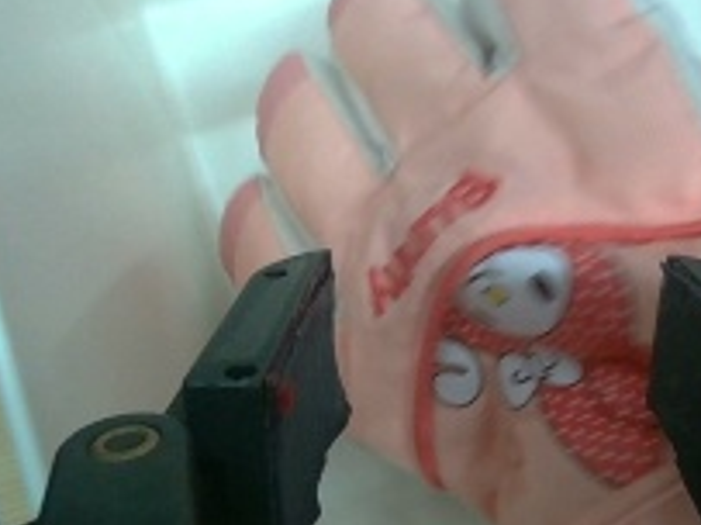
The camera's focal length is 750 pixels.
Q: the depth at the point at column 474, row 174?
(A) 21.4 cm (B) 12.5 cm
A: (B)
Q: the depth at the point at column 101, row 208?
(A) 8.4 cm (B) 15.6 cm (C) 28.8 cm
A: (B)
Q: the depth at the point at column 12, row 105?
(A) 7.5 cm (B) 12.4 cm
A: (B)
